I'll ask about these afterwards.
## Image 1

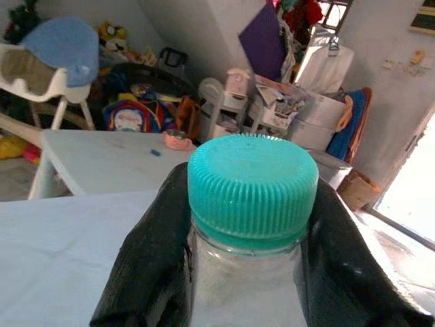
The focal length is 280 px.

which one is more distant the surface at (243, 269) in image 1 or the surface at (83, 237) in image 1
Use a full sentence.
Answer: For the surface at (243, 269) in image 1 versus the surface at (83, 237) in image 1, the deeper object is the surface at (83, 237) in image 1.
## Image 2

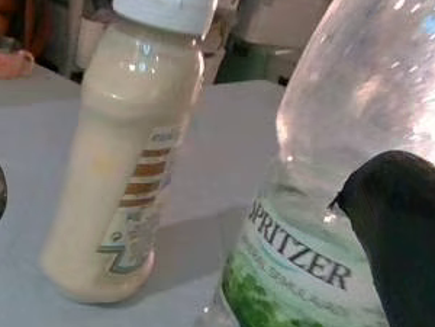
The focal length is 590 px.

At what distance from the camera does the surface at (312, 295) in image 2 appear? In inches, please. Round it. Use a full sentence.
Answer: The picture puts the surface at (312, 295) in image 2 at a depth of 7 inches.
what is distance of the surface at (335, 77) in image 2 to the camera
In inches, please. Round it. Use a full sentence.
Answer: The estimated depth of the surface at (335, 77) in image 2 from the camera is 6 inches.
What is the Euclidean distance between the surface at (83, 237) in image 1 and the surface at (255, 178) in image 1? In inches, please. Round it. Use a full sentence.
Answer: From the surface at (83, 237) in image 1 to the surface at (255, 178) in image 1 it is 11 inches.
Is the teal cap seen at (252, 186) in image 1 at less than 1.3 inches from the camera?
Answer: nope
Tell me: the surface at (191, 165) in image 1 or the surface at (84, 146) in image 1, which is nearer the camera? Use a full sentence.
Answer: Checking the surface at (191, 165) in image 1 against the surface at (84, 146) in image 1, the one with less depth is the surface at (191, 165) in image 1.
